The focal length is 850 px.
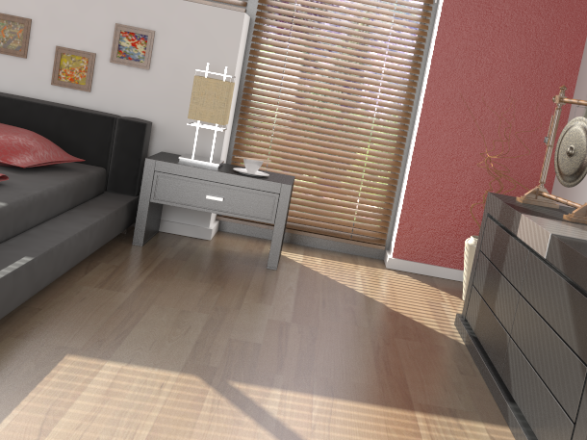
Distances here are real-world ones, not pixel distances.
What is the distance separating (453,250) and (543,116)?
878 millimetres

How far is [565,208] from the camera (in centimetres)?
350

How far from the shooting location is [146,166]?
412 centimetres

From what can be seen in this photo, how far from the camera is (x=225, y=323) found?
10.4ft

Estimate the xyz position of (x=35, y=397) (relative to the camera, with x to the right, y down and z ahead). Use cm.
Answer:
(-66, 45, 226)

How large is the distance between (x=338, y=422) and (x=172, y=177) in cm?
199

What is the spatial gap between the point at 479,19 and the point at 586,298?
8.69ft

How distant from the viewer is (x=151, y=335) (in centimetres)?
290

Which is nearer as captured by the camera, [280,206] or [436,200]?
[280,206]

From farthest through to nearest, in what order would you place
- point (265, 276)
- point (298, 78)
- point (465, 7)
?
1. point (298, 78)
2. point (465, 7)
3. point (265, 276)

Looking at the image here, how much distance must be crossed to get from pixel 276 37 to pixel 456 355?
223 centimetres

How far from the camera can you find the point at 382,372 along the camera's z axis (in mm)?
2913

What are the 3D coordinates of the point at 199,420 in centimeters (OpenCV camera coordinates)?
(-24, 53, 228)

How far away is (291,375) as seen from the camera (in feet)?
8.98

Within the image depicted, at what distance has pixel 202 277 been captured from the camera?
12.4 feet

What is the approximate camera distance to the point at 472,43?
14.7 ft

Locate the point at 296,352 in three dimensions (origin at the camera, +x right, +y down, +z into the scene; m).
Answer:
(0.01, 0.46, 2.97)

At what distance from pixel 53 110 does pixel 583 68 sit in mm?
2730

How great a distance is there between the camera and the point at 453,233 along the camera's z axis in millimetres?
4654

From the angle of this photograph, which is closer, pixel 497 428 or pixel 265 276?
pixel 497 428

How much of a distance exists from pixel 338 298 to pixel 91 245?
108 centimetres

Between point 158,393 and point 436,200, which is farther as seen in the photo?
point 436,200

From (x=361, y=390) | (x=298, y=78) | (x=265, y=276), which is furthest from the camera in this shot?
(x=298, y=78)
